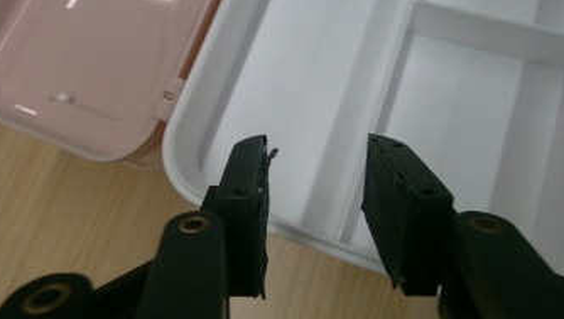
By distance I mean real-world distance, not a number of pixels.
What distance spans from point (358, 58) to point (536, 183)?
110 mm

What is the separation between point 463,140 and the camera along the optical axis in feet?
0.630

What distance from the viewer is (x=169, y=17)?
0.208 meters

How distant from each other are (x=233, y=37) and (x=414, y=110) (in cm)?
10.4

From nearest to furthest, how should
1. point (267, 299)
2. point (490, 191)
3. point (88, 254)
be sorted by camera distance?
point (490, 191) < point (267, 299) < point (88, 254)

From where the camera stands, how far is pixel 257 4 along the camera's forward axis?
20.3 cm

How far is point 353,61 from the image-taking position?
199 mm

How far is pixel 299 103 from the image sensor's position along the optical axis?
0.646 ft

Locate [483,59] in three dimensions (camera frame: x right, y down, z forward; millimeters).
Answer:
(111, -55, 199)

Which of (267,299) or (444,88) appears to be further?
(267,299)

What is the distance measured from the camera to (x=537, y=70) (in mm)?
195

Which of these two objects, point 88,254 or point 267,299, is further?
point 88,254

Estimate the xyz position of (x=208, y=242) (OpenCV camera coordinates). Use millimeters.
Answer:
(-13, 15, 66)

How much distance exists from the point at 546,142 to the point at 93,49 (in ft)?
0.830

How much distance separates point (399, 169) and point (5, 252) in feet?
1.054

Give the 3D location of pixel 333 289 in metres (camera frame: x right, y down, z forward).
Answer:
(0.035, 0.088, 0.252)

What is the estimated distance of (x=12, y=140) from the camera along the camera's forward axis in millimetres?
302

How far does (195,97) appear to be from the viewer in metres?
0.175

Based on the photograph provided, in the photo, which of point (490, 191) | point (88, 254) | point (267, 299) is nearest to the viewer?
point (490, 191)

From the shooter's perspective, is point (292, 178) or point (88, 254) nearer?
point (292, 178)

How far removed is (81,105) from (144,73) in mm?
39

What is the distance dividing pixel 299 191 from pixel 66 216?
20.3cm

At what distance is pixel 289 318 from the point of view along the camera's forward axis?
0.824ft
